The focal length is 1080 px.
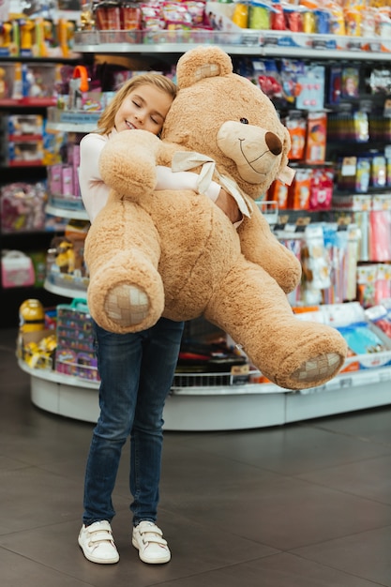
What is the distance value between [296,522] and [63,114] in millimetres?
2187

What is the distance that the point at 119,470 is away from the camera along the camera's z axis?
421cm

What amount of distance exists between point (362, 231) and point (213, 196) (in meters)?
2.48

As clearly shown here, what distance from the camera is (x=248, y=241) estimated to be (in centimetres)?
319

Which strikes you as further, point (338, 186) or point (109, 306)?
point (338, 186)

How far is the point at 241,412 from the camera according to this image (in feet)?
15.7

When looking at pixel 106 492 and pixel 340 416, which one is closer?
pixel 106 492

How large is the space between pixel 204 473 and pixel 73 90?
1817 millimetres

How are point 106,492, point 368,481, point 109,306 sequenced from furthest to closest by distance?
point 368,481, point 106,492, point 109,306

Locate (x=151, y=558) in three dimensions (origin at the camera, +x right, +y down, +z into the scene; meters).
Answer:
(-0.13, 0.80, 3.26)

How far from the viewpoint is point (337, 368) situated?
2.89m

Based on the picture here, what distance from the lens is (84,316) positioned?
4.82 meters

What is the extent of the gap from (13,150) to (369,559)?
455 centimetres

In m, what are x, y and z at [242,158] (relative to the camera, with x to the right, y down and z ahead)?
(0.13, -0.39, 3.09)

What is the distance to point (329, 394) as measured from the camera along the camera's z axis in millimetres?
5070

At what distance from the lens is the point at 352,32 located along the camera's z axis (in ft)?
17.0

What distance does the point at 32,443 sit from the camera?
4.57m

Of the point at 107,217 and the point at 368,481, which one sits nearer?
the point at 107,217

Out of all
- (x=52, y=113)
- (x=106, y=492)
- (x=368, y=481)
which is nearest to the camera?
(x=106, y=492)

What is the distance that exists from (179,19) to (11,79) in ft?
8.82

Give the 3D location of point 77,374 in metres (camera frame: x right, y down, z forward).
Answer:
(-0.53, 0.36, 4.83)

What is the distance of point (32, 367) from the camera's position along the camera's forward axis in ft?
16.5

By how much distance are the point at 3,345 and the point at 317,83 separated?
2.67m
